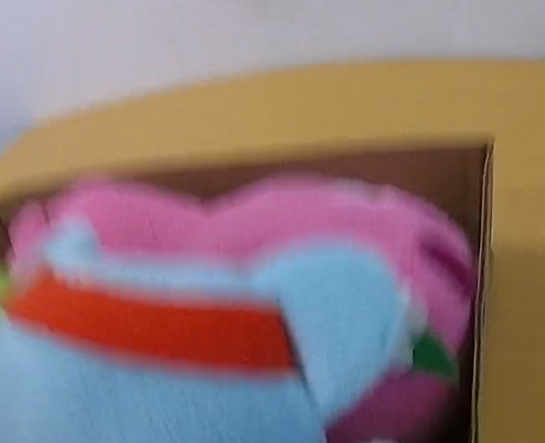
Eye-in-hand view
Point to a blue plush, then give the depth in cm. column 140, row 420, 11 centimeters
